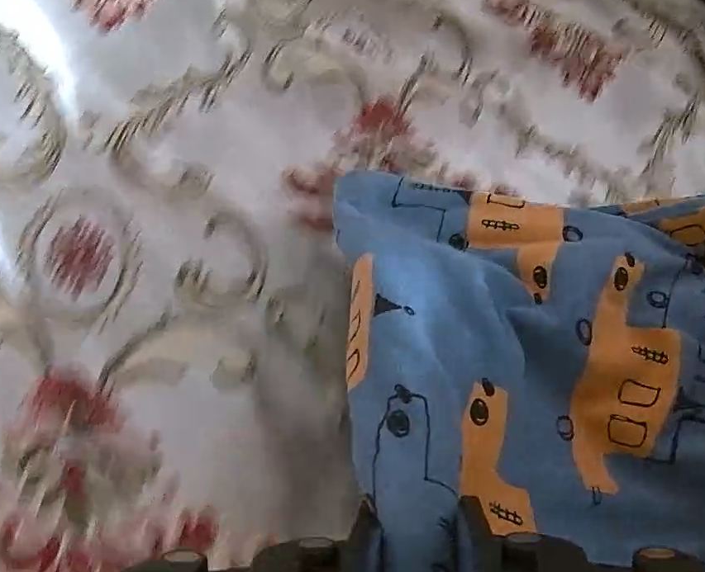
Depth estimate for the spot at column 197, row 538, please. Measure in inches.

7.6 in

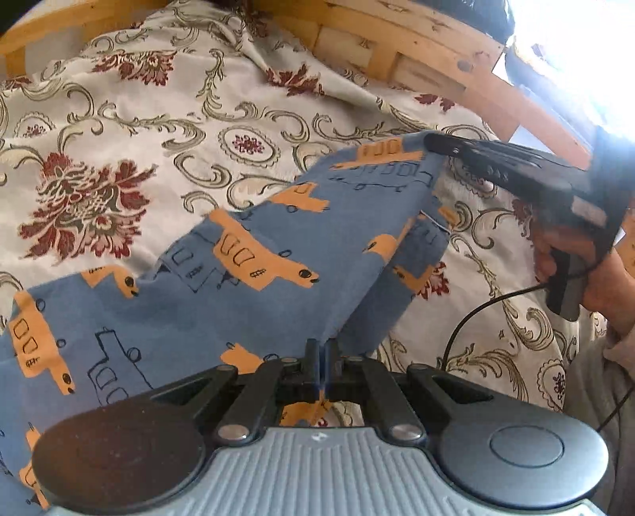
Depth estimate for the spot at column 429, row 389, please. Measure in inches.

3.0 in

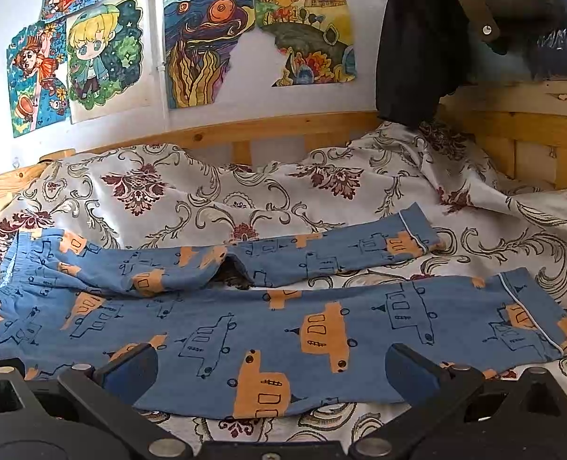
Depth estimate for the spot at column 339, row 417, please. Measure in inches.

8.1 in

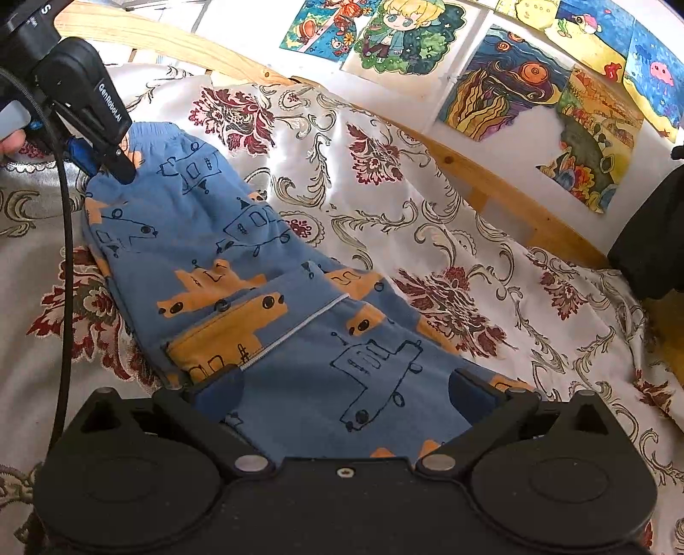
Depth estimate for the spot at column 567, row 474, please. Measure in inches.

1.8 in

